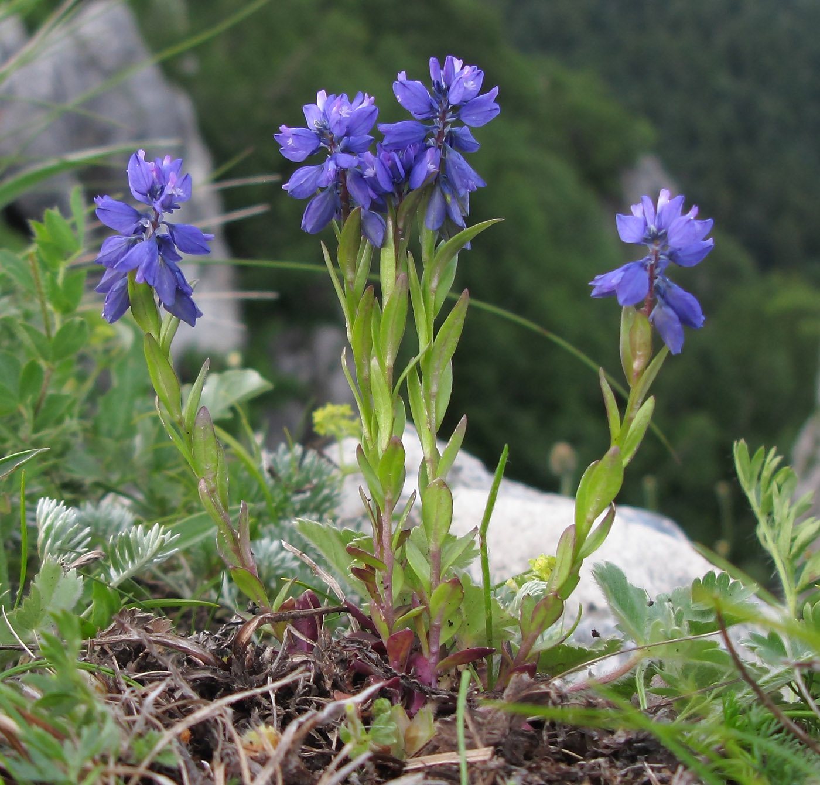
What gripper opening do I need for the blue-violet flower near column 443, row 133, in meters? Looks like 0.017 m.
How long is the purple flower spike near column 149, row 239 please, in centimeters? Around 2.3 cm, longest side.
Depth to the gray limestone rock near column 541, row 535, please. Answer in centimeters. Close to 25.2 cm.
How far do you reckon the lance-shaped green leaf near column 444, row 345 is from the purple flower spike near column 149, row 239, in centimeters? Close to 4.4 cm.
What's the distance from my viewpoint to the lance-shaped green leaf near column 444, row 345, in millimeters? 167 mm from the camera.
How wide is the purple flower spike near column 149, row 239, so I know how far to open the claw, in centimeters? I'd put it at 1.5 cm.
